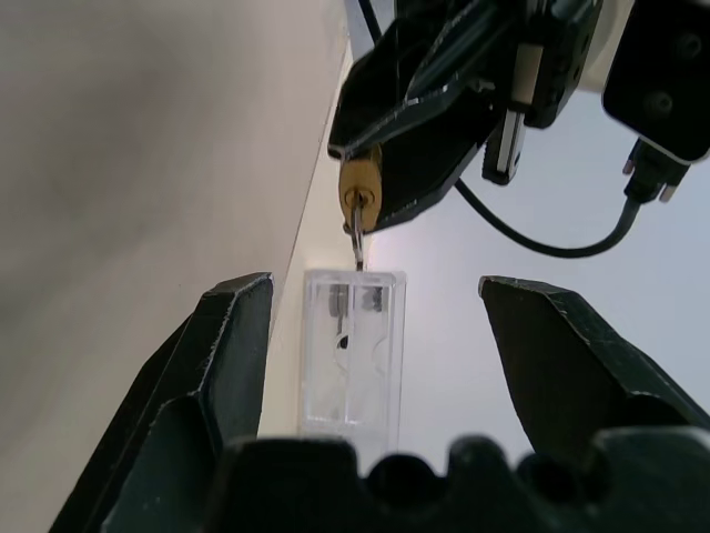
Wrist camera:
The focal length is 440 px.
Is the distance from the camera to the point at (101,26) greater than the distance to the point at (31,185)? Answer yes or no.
Yes.
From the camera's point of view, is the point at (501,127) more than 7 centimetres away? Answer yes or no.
Yes.
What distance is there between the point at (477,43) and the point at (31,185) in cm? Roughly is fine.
13 centimetres.
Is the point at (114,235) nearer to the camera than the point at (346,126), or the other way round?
The point at (346,126).
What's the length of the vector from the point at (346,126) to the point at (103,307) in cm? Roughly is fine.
12 centimetres.
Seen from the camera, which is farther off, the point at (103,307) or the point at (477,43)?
The point at (103,307).
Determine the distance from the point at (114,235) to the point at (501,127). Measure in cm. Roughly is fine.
14 centimetres.
